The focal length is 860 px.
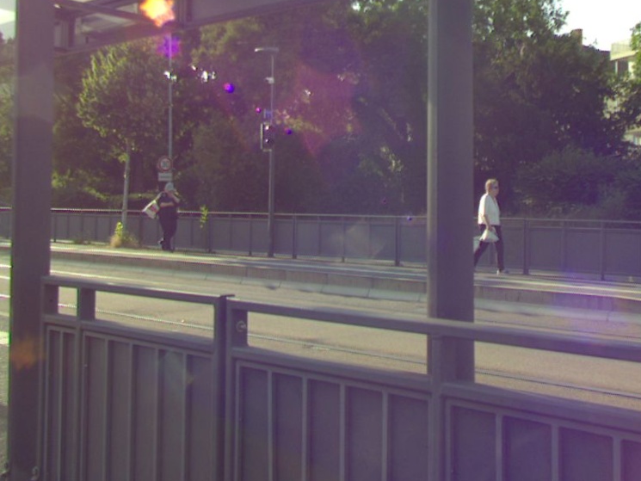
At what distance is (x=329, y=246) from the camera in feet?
59.2

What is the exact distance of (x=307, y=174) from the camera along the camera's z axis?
33.6 m

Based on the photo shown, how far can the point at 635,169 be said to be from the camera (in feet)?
88.8

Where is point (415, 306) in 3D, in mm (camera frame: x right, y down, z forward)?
(1400, 941, 12700)

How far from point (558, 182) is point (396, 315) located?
1638 centimetres

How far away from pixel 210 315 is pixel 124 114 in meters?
11.0

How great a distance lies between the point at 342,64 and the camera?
29.0 m

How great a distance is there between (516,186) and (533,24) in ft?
43.1

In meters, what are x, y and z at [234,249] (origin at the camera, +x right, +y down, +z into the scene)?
(-1.99, 0.18, 20.16)

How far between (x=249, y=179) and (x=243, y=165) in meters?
0.59

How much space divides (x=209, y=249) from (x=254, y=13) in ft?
52.6

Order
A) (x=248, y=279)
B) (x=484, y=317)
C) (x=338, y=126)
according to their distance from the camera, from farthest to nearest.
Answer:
(x=338, y=126) → (x=248, y=279) → (x=484, y=317)

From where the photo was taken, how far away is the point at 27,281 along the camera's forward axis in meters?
16.8

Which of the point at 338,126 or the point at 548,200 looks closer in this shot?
the point at 548,200

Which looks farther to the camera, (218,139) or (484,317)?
(218,139)

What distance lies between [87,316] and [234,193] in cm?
2033

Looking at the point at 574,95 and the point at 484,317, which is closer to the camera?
the point at 484,317

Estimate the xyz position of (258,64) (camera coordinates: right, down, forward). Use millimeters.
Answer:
(-2078, -5764, 28494)

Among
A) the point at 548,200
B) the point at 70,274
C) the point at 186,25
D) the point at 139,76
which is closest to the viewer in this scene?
the point at 186,25

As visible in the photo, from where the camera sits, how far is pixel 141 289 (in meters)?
15.2

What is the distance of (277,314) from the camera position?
11.9 meters

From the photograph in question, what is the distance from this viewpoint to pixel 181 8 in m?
5.20

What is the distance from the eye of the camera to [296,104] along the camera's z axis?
31556mm
